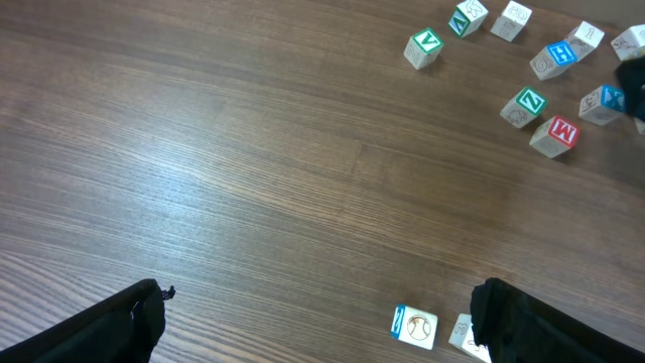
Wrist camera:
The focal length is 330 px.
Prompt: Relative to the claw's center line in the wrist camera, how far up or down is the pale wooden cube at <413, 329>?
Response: 16.8 centimeters down

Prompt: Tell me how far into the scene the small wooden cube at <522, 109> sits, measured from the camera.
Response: 36.7 centimeters

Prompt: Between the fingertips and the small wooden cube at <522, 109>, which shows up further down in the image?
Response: the fingertips

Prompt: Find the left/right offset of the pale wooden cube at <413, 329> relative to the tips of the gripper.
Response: 7.9 centimeters to the right

